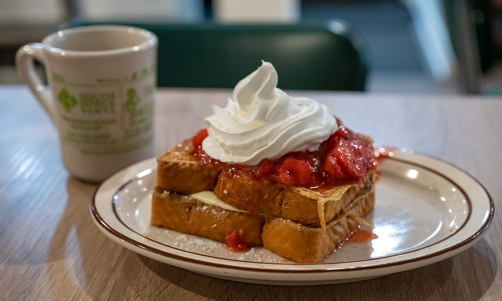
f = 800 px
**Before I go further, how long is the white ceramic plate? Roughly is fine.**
24 cm

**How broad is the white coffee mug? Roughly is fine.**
8 cm

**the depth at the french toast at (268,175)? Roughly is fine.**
49 cm

